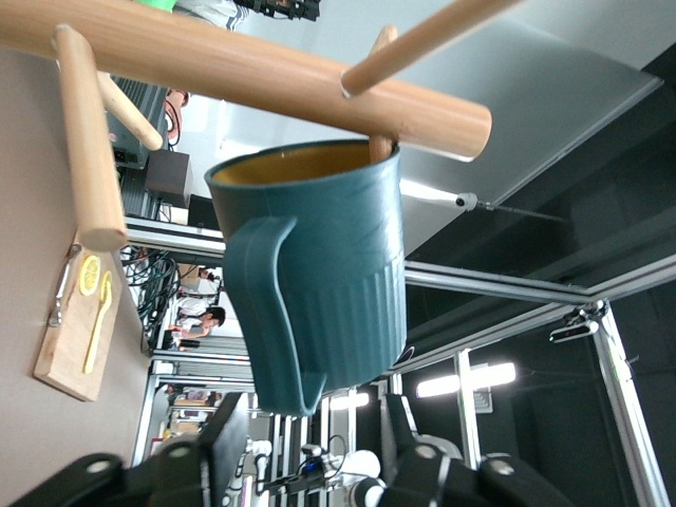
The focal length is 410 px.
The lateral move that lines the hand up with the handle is 0.6 inches left.
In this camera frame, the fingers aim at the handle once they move up.
